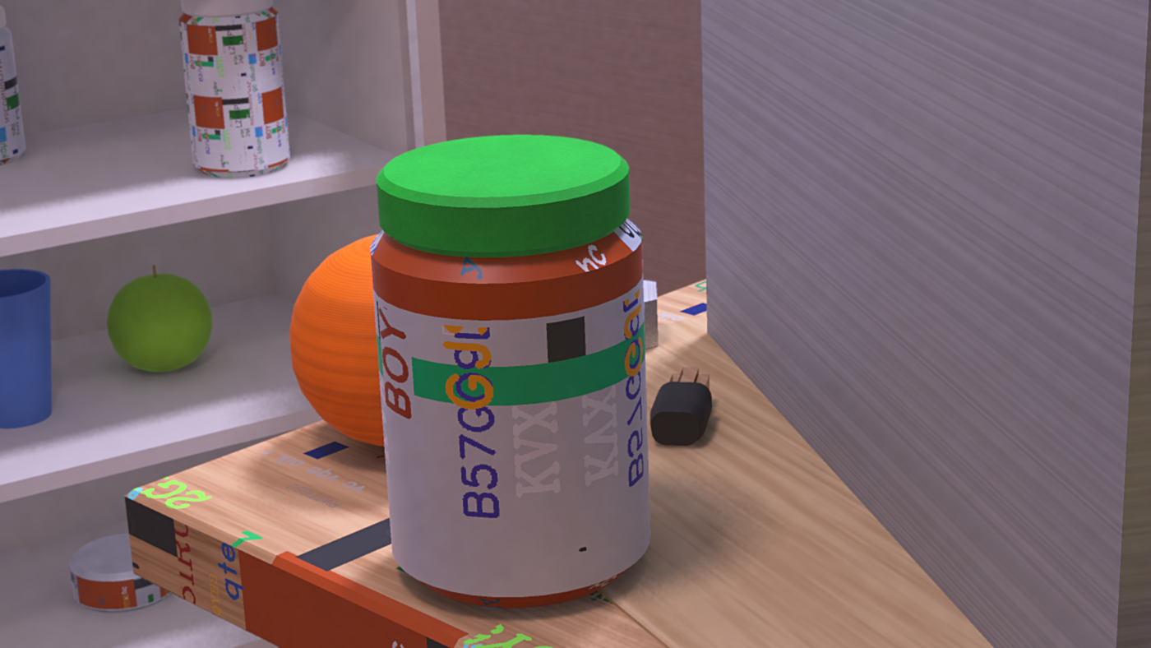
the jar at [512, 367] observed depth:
0.52 m
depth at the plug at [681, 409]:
0.64 m
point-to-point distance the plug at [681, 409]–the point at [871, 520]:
0.08 m
